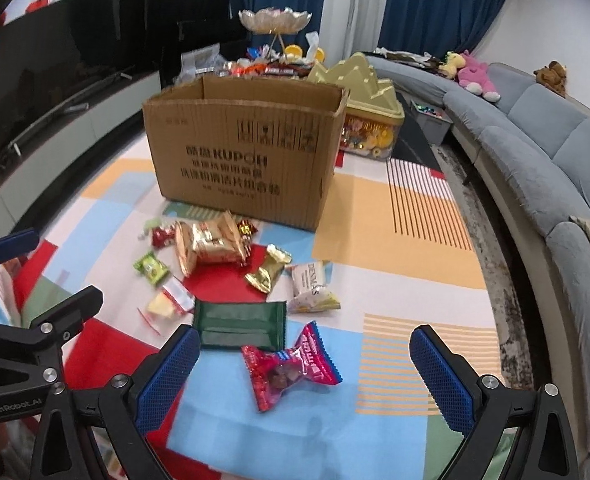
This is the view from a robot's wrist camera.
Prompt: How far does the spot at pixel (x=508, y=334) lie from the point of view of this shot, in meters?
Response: It's 0.614m away.

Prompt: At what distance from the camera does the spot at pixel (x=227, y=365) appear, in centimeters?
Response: The camera is 20.4cm from the spot at pixel (x=227, y=365).

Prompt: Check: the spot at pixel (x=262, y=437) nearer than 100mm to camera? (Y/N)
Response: N

